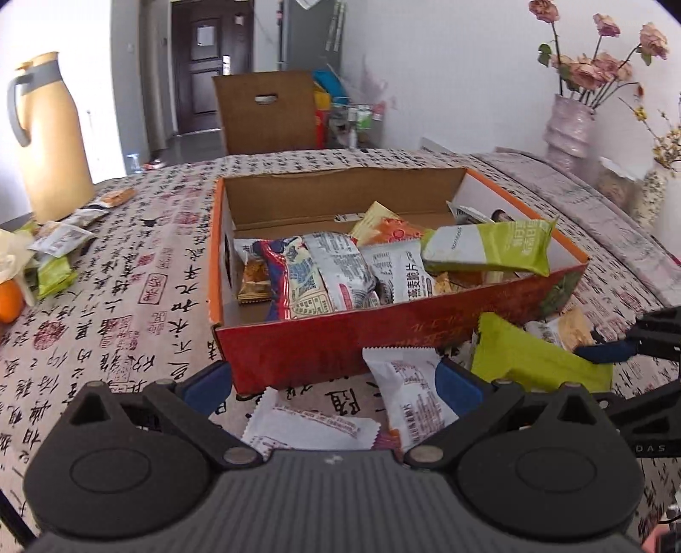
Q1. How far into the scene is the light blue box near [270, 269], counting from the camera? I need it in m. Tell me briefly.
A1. I can't tell, because I don't see any light blue box.

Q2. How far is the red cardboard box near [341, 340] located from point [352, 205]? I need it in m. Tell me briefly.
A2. Just about 0.237 m.

